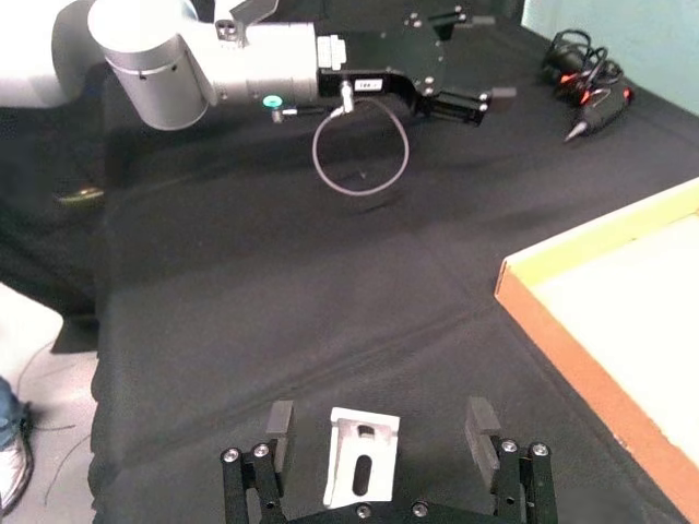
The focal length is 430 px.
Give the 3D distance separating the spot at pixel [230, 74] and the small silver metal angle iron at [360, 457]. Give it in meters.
Straight line: 0.269 meters.

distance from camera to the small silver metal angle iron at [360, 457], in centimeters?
It's roughly 24.1 centimeters from the lens.

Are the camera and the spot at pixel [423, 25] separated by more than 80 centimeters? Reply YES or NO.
NO

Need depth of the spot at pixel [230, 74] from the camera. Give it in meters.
Roughly 0.306 meters from the viewpoint.

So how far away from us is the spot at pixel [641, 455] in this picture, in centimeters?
That's 23.0 centimeters.

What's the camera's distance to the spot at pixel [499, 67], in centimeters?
It's about 54.6 centimeters away.

